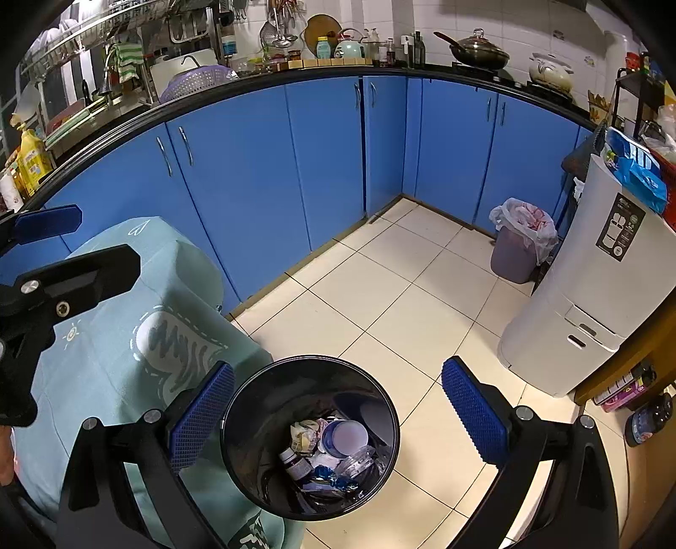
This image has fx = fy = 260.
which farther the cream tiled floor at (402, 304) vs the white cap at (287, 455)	The cream tiled floor.
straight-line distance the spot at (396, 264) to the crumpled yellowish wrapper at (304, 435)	82.5 centimetres.
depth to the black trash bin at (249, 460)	32.6 centimetres.
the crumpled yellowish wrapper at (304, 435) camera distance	43.7 centimetres.
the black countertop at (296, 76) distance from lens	59.9 centimetres.
